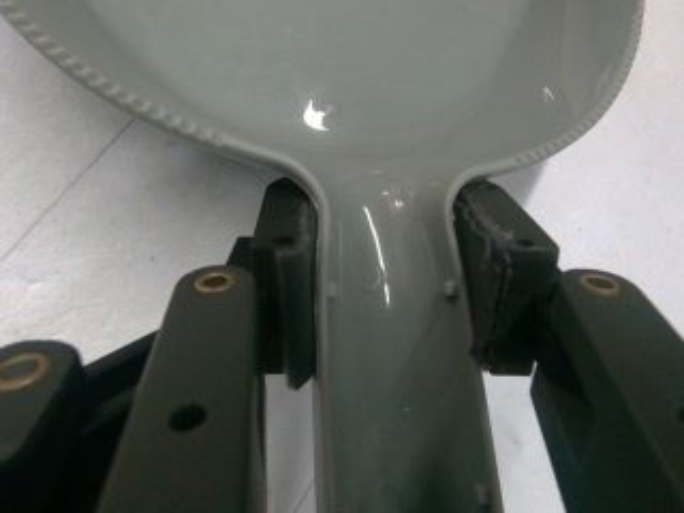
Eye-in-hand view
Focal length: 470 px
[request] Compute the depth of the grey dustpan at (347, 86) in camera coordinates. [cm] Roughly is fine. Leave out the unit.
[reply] 13
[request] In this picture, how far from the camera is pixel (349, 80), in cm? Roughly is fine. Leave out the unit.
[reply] 13
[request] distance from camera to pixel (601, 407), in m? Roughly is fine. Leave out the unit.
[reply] 0.06
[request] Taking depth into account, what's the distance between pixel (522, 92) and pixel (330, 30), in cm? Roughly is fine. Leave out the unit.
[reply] 6
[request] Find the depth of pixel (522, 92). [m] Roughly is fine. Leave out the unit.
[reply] 0.13
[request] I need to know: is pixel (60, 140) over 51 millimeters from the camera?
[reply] Yes
